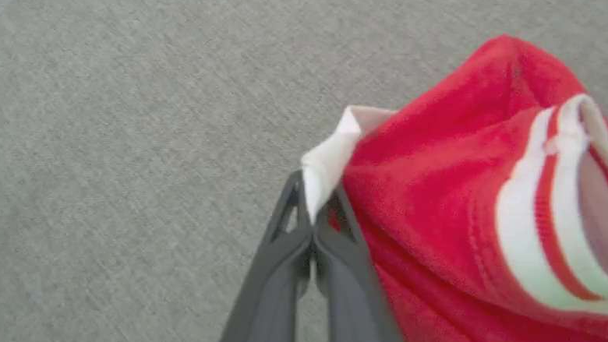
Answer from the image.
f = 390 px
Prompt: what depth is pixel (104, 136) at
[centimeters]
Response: 15.9 cm

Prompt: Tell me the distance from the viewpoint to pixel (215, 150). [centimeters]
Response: 15.1 cm

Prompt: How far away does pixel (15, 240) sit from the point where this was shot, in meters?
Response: 0.158 m

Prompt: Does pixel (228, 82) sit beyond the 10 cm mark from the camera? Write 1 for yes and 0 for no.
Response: 1

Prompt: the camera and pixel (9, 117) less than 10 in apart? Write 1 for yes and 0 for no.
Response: 1

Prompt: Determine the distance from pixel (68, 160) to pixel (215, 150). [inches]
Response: 2.5 in

